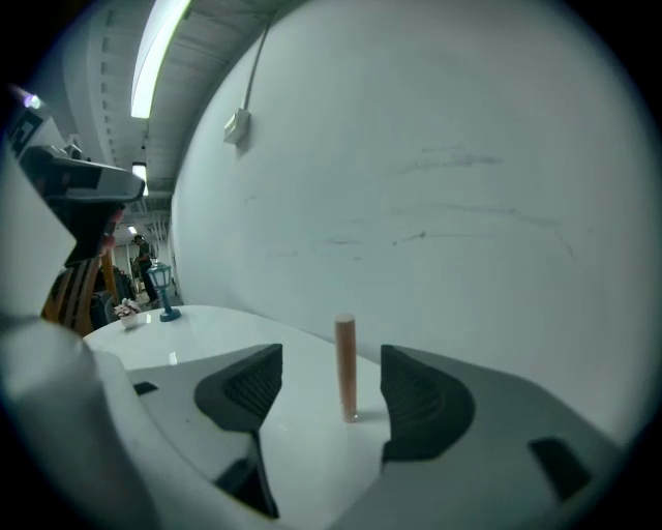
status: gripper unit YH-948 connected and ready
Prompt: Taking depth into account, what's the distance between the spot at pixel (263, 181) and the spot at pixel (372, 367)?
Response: 445 mm

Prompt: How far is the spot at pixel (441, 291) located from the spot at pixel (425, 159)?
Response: 169 mm

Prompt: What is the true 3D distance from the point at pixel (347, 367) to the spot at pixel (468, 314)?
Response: 171 mm

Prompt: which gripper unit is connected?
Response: YH-948

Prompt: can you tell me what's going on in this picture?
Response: a gripper with black fingers is open around an upright pinkish-tan cylinder on a white table beside a scuffed white wall, with a teal lantern-shaped object and a person farther back.

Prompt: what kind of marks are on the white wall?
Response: dark scuffs and scratches

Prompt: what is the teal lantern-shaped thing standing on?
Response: the white table

